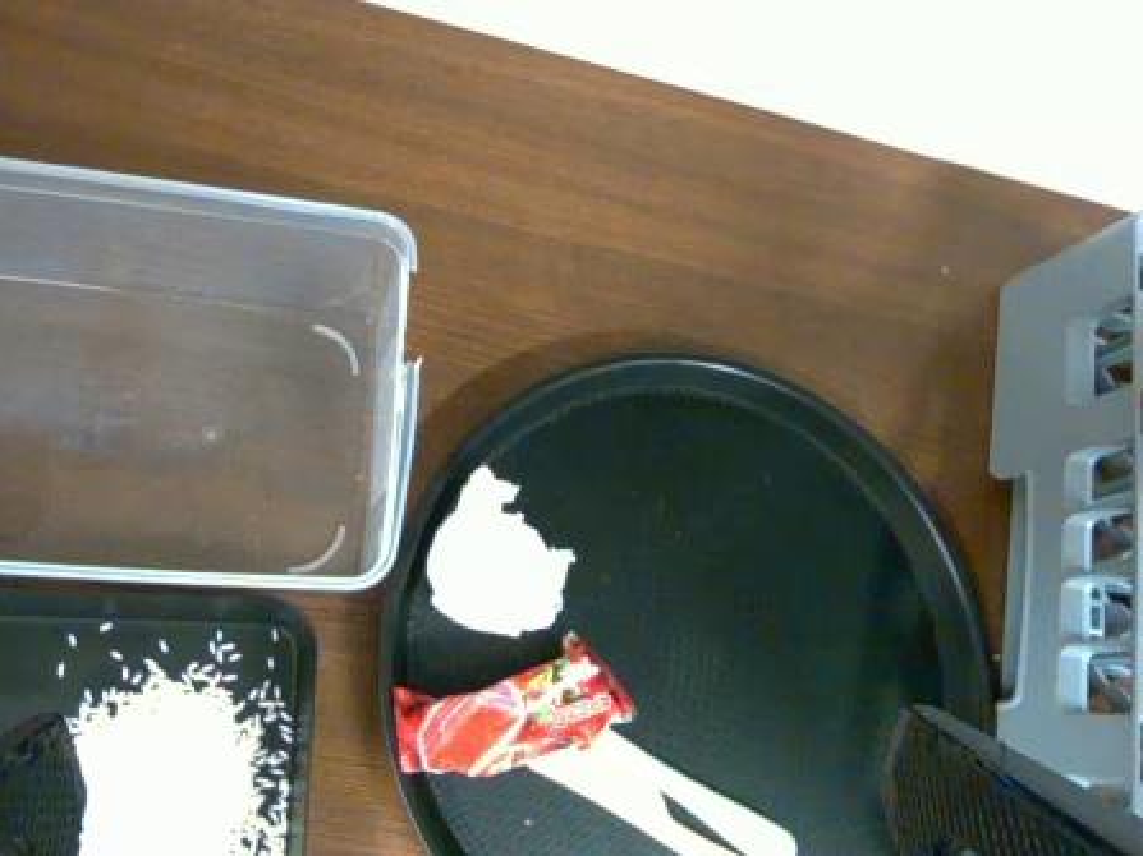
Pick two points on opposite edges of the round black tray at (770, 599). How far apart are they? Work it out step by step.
Actual size ≈ 36.2 cm
Edge pixels: (422, 503), (988, 719)
Size in pixels = √((988 - 422)² + (719 - 503)²) = 606 px
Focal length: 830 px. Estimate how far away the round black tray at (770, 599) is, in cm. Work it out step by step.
Depth = focal length × actual size / size in pixels = 830 × 36.2 / 606 = 49.6 cm
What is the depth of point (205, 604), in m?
0.430
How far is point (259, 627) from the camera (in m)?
0.434
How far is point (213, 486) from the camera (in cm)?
45.3
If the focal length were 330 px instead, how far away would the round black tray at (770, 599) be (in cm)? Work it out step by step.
Depth = focal length × actual size / size in pixels = 330 × 36.2 / 606 = 19.7 cm
